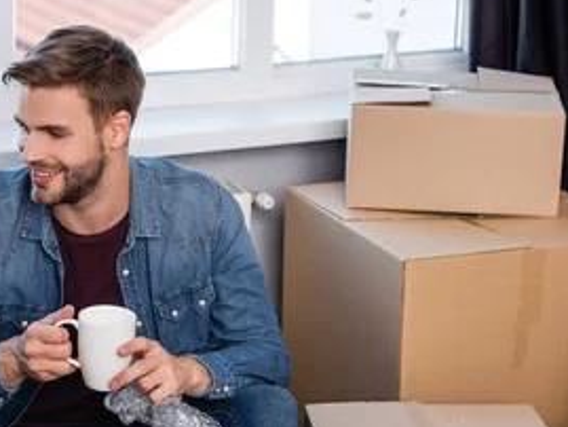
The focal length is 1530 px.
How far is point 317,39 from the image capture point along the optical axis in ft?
10.5

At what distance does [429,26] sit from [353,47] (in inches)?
7.5

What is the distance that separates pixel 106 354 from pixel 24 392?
38 cm

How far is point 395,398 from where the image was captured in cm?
258

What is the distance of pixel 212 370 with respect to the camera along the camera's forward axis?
7.46 ft

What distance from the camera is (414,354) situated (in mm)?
2547

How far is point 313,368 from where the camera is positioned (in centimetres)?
288

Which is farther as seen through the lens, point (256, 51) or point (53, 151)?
point (256, 51)

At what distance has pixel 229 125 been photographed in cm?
287

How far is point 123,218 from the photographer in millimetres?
2417

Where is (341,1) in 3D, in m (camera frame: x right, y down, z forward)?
(0.12, -0.44, 3.20)

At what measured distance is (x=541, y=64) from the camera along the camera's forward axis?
3.05 meters

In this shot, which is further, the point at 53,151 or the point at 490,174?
the point at 490,174

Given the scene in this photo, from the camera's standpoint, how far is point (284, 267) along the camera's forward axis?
295cm

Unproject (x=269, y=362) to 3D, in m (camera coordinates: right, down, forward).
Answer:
(-0.02, 0.23, 2.35)

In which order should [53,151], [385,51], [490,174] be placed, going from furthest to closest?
[385,51] > [490,174] > [53,151]

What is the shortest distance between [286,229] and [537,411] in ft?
1.95

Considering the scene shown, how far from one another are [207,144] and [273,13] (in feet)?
1.35

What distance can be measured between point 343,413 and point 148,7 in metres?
0.97

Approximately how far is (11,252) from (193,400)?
1.20 feet

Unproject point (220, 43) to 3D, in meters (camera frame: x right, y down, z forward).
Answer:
(-0.13, -0.34, 3.10)

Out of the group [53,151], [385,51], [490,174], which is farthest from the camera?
[385,51]
